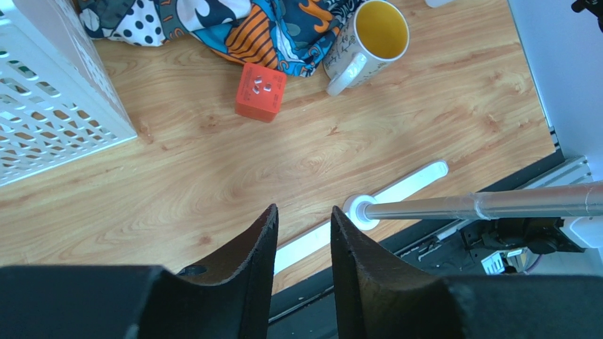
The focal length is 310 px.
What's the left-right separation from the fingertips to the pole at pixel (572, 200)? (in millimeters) 172 mm to the right.
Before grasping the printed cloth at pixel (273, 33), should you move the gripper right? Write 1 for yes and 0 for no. 0
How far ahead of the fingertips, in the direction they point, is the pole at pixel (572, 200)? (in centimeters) Approximately 3.1 cm.
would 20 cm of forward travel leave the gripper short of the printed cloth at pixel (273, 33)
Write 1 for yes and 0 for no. 1
